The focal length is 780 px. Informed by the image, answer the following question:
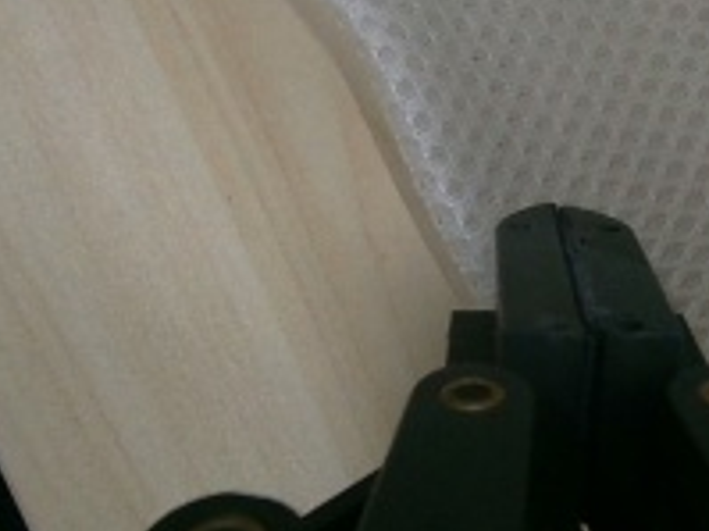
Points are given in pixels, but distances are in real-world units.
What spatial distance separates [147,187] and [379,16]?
4.1 cm

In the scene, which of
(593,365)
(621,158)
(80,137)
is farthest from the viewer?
(80,137)

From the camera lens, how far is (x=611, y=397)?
60 mm

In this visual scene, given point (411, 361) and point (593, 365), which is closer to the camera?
point (593, 365)

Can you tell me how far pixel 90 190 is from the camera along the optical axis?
11.8 cm

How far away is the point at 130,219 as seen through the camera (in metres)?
0.117

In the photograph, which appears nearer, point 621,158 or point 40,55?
point 621,158

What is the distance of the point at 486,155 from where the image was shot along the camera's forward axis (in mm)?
102

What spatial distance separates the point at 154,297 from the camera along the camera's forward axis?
116 mm

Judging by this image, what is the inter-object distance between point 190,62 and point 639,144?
0.066 metres

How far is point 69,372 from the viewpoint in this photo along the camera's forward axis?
116mm

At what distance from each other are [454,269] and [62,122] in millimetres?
60

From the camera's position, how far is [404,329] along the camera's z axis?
0.364 ft

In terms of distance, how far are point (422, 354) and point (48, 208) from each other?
57 mm

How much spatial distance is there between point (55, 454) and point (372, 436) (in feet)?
0.142

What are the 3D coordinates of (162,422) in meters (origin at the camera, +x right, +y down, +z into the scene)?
(-0.026, 0.021, 0.114)

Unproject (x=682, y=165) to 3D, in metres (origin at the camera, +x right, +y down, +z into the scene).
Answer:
(0.043, -0.013, 0.097)

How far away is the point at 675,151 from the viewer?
0.097 meters

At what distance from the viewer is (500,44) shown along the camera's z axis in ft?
0.355

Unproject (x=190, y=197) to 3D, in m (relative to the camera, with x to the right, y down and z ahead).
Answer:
(-0.023, -0.010, 0.116)

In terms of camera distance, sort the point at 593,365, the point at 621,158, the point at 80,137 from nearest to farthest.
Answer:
the point at 593,365
the point at 621,158
the point at 80,137

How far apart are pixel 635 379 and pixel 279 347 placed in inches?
2.46

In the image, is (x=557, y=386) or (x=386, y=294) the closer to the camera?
(x=557, y=386)
